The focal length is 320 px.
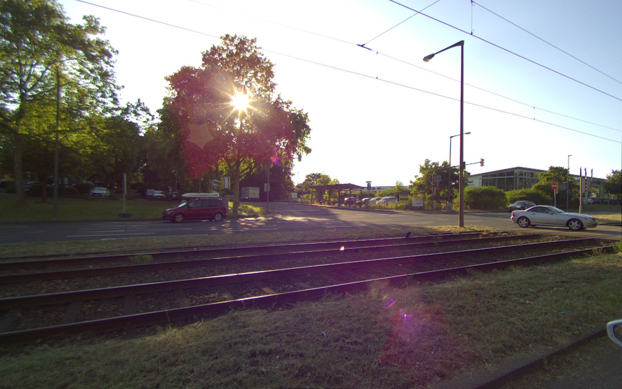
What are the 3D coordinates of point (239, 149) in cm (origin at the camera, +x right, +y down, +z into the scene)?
(-989, -604, 4273)

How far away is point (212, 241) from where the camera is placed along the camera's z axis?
9.96m

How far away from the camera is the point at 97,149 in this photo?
87.0 ft

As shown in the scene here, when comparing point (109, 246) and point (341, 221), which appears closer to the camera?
point (109, 246)

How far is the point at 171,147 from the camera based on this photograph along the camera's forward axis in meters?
38.7

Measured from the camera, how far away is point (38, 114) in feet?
73.8

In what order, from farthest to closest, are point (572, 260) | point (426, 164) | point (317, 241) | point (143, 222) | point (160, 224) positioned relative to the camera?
point (426, 164) > point (143, 222) > point (160, 224) > point (317, 241) > point (572, 260)

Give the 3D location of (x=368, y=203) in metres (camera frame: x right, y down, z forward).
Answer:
(8.01, 0.92, 46.18)

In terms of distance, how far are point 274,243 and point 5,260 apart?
20.5 ft

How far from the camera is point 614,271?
243 inches

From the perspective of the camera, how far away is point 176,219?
22.1 meters

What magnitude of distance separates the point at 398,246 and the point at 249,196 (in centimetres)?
6792

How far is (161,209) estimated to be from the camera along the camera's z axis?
27929 millimetres

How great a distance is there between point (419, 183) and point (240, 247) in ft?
138

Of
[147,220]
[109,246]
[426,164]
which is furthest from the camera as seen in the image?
[426,164]

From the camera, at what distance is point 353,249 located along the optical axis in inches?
372

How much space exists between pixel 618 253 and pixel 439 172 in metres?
38.7

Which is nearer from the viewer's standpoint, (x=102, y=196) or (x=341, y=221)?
(x=341, y=221)

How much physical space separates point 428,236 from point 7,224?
71.0 feet

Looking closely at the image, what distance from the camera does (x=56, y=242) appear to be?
902cm

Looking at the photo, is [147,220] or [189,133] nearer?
[147,220]

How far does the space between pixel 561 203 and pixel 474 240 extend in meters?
65.8

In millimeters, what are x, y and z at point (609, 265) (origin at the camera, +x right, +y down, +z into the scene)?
(6152, 1359, 6621)
